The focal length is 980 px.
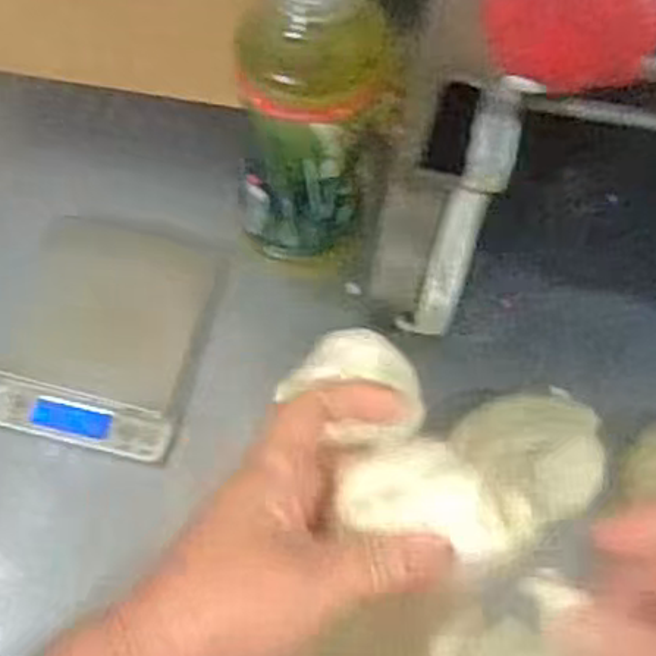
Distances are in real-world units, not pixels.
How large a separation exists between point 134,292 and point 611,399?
0.924ft

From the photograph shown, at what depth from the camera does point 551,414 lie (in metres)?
0.515

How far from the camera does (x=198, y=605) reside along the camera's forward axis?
0.327 meters

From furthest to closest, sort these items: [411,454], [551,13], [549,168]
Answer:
[549,168] → [411,454] → [551,13]

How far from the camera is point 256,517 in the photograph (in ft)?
1.105

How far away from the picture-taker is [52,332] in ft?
1.832

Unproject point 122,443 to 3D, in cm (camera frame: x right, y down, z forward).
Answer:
(-10.9, 6.2, 51.9)

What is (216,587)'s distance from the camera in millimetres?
328

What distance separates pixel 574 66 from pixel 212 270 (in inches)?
13.02

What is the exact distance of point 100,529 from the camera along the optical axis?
1.693 ft

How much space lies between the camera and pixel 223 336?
1.868ft

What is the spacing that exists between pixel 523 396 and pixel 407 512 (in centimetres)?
20.2

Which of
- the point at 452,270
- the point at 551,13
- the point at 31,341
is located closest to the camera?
the point at 551,13

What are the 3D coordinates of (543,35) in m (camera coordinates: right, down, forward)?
(0.057, -0.078, 0.262)

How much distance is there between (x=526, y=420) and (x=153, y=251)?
237 mm

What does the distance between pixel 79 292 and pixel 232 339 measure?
0.096 m

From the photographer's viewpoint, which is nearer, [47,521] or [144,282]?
[47,521]

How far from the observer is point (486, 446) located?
1.653 feet

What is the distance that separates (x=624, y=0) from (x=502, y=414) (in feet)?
0.962

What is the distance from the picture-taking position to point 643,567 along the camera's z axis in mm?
313

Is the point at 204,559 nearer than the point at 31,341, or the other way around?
the point at 204,559

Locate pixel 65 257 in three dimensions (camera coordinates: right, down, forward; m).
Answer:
(-0.159, -0.042, 0.583)

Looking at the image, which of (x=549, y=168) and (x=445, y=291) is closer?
(x=445, y=291)
